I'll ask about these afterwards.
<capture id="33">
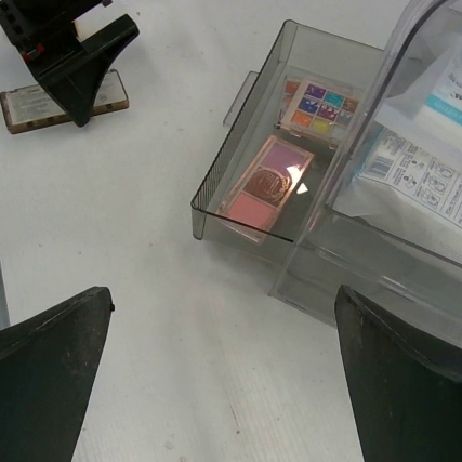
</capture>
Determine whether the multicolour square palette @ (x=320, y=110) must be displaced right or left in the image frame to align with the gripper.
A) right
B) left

B) left

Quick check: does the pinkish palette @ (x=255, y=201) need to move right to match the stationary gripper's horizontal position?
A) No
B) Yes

A) No

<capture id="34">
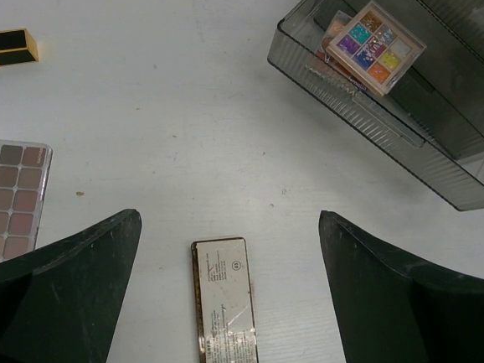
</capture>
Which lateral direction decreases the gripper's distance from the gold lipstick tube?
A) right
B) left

B) left

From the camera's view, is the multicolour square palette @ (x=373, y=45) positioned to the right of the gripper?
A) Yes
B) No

A) Yes

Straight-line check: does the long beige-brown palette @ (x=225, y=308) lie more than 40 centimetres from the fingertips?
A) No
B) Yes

A) No

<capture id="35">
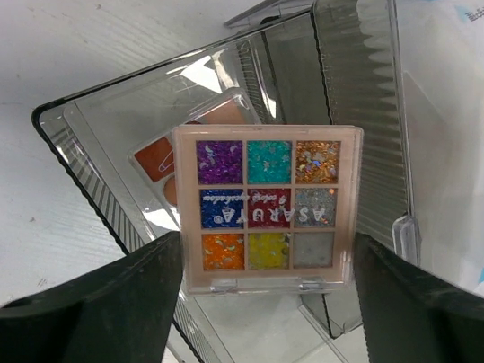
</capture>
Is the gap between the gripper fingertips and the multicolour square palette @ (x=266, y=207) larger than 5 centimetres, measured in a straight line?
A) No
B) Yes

A) No

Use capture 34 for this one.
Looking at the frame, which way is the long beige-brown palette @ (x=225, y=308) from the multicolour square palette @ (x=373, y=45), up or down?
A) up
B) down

B) down

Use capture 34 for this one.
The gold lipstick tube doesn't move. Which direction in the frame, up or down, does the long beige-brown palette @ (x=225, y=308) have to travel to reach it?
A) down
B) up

B) up

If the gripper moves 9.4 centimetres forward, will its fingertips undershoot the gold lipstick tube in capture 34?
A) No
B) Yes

B) Yes

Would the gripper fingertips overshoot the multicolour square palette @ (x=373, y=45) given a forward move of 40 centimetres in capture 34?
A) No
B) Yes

B) Yes

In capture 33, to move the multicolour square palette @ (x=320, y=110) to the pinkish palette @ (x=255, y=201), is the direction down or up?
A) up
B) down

B) down

